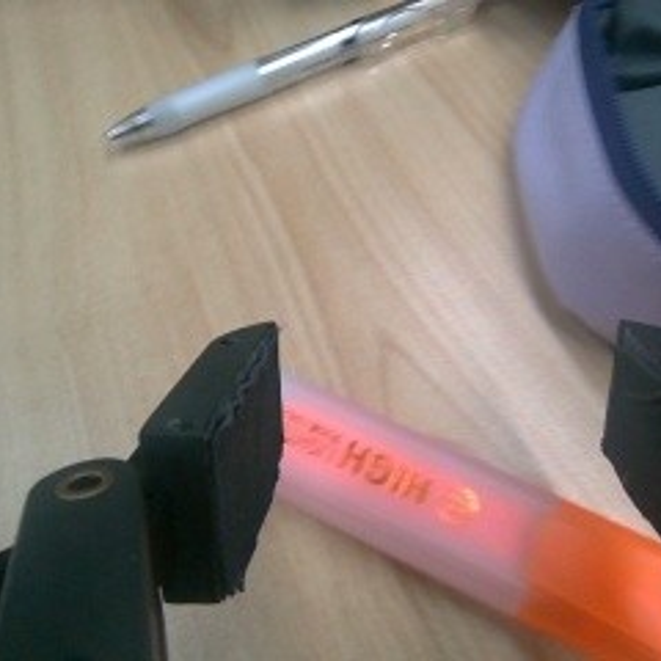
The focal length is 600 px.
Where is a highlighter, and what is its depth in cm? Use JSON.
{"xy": [565, 571], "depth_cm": 10.5}
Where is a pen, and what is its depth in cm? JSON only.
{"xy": [224, 89], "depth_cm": 19.4}
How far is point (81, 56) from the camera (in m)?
0.222
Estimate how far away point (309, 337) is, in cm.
15.1
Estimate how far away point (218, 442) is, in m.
0.067
